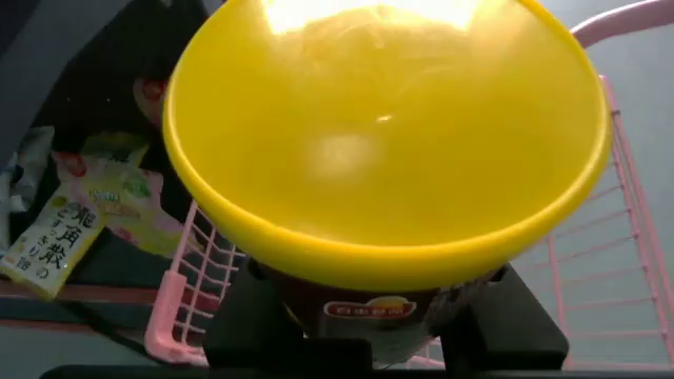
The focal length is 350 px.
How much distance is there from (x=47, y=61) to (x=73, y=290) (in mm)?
468

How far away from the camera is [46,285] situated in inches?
21.68

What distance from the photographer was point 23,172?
0.63 metres

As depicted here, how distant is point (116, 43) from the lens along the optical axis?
1.558 ft

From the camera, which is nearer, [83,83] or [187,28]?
[187,28]

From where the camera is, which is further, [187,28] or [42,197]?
[42,197]

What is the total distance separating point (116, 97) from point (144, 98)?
10.7 centimetres

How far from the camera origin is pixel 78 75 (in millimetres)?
551

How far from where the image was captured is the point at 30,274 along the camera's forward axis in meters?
0.56

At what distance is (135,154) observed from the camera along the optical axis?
654 millimetres

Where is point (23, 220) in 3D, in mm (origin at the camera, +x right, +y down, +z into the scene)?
(-558, 53, 618)

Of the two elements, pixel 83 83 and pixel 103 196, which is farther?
pixel 83 83

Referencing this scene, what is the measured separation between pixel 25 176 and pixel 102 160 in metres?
0.33

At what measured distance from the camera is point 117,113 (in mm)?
626

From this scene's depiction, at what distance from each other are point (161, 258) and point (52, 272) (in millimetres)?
165

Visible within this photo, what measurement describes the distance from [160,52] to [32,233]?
15.49 inches

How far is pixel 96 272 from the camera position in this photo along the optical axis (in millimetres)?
581

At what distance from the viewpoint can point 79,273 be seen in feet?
1.90

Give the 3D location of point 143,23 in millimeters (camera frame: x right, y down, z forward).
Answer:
(-249, -215, 446)

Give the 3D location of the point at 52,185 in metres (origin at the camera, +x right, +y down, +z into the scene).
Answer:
(-0.534, -0.009, 0.649)

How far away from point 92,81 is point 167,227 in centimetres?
28.2
